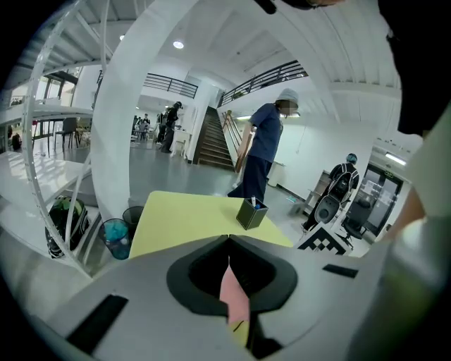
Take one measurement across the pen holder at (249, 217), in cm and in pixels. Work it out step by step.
Actual span: about 15.0 cm
Opposite edges: (243, 228), (258, 199)
Span in the image = sqrt((258 - 243)^2 + (228 - 199)^2) = 33 px
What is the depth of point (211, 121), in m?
4.397
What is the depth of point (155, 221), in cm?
32.5
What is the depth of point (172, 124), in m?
2.658
